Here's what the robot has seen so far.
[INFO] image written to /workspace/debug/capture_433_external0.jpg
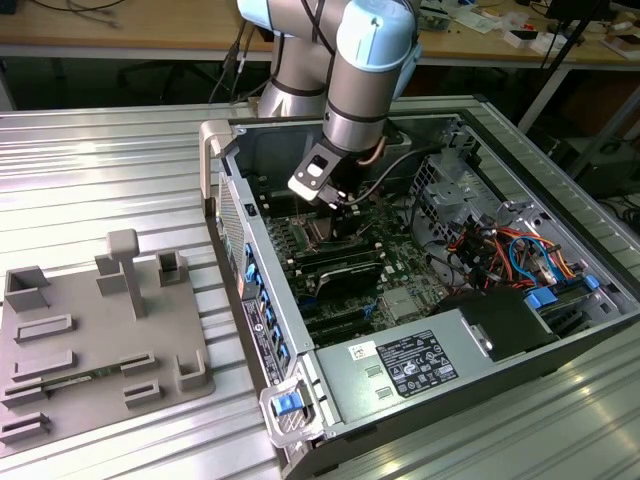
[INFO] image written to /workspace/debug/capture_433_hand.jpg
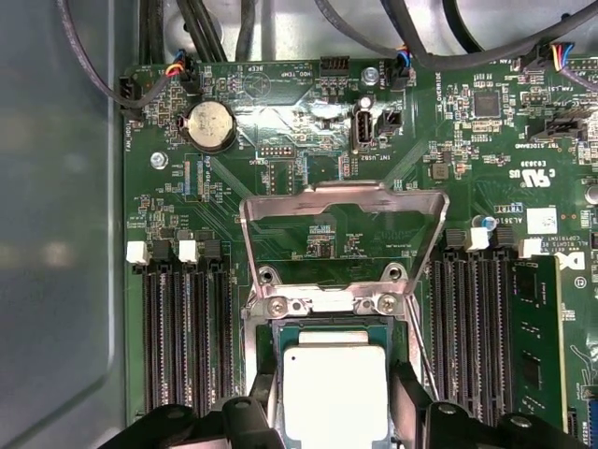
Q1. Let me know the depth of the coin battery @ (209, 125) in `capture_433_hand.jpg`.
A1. 158 millimeters.

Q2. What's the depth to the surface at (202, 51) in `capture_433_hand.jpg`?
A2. 177 millimeters.

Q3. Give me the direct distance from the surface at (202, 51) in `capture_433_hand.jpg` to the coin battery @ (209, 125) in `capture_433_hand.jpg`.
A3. 46 millimeters.

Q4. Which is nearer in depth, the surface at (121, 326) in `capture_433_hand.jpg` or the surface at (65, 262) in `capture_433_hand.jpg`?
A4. The surface at (65, 262) in `capture_433_hand.jpg`.

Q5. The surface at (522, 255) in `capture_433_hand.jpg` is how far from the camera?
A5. 144 millimeters.

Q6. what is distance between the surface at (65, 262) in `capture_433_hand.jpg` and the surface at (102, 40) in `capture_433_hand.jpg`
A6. 92 millimeters.

